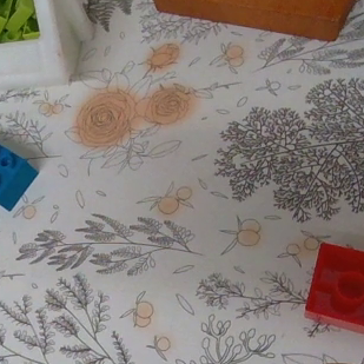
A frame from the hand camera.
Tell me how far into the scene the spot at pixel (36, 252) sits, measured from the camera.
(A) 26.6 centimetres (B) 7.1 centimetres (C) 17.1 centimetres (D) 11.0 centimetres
(A) 26.6 centimetres

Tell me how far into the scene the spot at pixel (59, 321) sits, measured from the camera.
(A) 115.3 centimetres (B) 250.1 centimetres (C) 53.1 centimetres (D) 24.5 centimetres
(D) 24.5 centimetres

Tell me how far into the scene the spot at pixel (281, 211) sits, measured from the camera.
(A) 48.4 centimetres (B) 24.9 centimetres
(B) 24.9 centimetres

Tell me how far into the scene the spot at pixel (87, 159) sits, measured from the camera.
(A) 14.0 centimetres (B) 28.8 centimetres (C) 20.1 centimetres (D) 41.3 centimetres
(B) 28.8 centimetres

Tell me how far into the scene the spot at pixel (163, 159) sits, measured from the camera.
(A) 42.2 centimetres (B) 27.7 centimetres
(B) 27.7 centimetres

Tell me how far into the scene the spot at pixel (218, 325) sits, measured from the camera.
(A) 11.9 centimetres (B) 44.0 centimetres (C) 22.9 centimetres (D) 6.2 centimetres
(C) 22.9 centimetres

